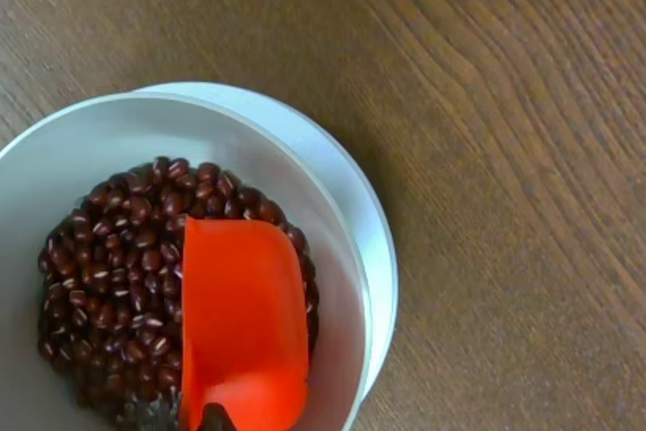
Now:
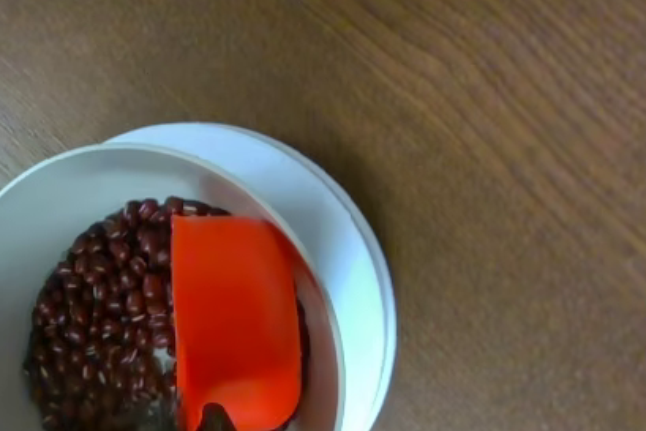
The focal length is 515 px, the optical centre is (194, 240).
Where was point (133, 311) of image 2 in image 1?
[147, 271]
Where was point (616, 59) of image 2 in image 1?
[638, 96]
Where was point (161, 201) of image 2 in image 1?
[194, 164]
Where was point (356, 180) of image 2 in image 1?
[374, 171]
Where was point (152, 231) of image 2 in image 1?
[177, 193]
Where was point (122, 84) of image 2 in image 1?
[152, 32]
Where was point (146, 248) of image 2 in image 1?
[168, 209]
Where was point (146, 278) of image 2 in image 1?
[163, 241]
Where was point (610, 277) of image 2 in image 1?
[592, 299]
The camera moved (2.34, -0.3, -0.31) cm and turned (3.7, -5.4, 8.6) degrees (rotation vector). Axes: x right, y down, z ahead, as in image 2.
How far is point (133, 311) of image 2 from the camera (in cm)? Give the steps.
Match in image 1: (147, 271)
Lens distortion: small
With the camera's turn undone = (147, 271) rotated by (-3.7, 5.4, -8.6) degrees = (203, 307)
Shift in x = 203 - 133 = 70 px
Pixels from centre = 203 - 194 = 9 px
Depth = (focal length × move right - pixels from centre × move ahead) / shift = (515 × 2.34 - 9 × (-0.31)) / 70 = (1205.1 - (-2.79)) / 70 = 1207.89 / 70 = 17.3 cm
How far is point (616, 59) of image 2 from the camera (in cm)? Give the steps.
Match in image 1: (638, 96)
Lens distortion: too large to triangulate
Depth by eye ≈ 17.6 cm
